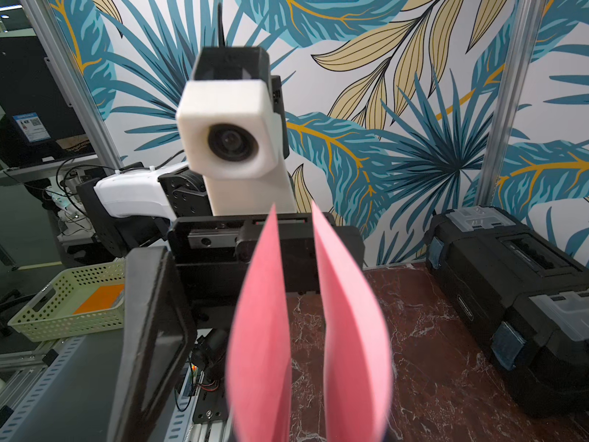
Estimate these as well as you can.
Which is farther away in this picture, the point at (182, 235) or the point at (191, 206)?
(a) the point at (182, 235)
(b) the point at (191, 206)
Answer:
b
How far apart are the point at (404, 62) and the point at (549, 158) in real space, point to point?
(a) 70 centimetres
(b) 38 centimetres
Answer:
b
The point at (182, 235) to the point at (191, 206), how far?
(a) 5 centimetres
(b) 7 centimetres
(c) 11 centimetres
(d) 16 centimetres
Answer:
c
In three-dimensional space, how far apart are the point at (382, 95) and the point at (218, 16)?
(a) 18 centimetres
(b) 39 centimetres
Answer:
b
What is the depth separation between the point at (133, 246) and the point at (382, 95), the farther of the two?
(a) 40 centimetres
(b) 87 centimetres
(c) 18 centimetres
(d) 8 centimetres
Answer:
c
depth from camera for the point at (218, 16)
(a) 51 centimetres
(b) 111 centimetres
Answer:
a
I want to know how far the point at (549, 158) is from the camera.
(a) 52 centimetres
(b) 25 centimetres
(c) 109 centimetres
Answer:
a
